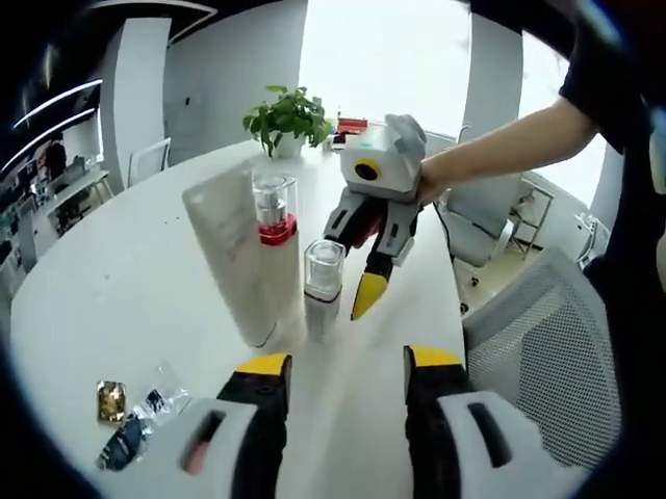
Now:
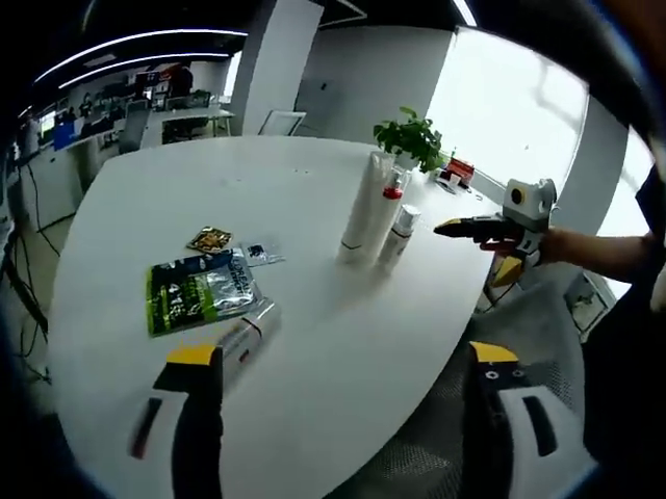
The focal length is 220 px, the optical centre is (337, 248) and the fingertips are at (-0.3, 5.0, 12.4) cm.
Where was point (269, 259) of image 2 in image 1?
[173, 408]
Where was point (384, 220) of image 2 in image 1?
[287, 281]
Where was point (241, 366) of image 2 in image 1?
out of view
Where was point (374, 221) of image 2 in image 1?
[270, 287]
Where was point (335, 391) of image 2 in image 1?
out of view
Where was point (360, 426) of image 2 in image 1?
out of view
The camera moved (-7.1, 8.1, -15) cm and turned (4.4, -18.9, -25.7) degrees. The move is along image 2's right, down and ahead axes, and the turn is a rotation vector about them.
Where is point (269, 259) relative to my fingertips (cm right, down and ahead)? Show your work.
In image 1: (173, 408)
Lens distortion: too large to triangulate
Estimated depth: about 33.1 cm
Right of the camera: about -10.6 cm
Down from the camera: about 1.7 cm
From the fingertips = (right, down, depth) - fingertips = (-10.6, 1.7, 33.1) - (-0.3, 5.0, 12.4) = (-10.3, -3.3, 20.7) cm
Would closing now pinch that exact spot? no
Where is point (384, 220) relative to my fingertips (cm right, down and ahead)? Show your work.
In image 1: (287, 281)
Lens distortion: small
Without the rotation = (287, 281) rotated by (-4.4, 18.9, 25.7) degrees = (345, 288)
Disparity in y = 288 - 220 = 68 px
Pixels from centre = 288 - 248 = 40 px
Depth = (focal length * move down - pixels from centre * move ahead) / disparity = (220 * 8.1 - 40 * (-15)) / 68 = (1782 - (-600)) / 68 = 2382 / 68 = 35.0 cm
Right of the camera: about 7.7 cm
Down from the camera: about -4.5 cm
From the fingertips = (right, down, depth) - fingertips = (7.7, -4.5, 35.0) - (-0.3, 5.0, 12.4) = (8.0, -9.5, 22.6) cm
Would closing now pinch that exact spot? no
